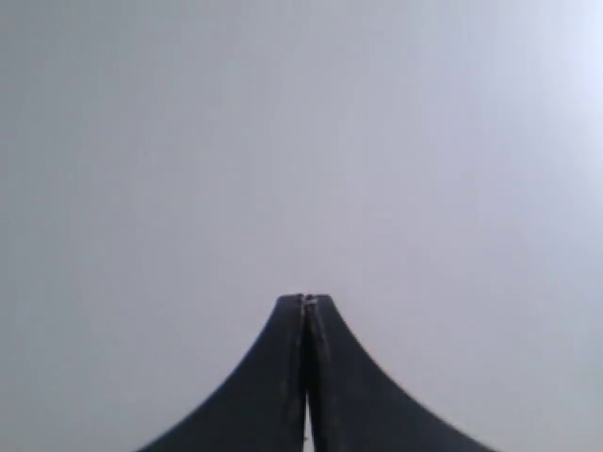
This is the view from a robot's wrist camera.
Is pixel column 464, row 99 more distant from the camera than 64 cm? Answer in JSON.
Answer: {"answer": false}
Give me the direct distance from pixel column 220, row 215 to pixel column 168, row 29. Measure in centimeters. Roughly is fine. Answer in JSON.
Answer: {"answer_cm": 16}
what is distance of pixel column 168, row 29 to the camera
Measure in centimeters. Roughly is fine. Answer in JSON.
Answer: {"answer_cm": 39}
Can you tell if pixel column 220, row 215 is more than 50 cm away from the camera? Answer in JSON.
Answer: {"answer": false}
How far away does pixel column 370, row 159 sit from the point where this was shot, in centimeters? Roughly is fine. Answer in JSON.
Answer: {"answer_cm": 41}
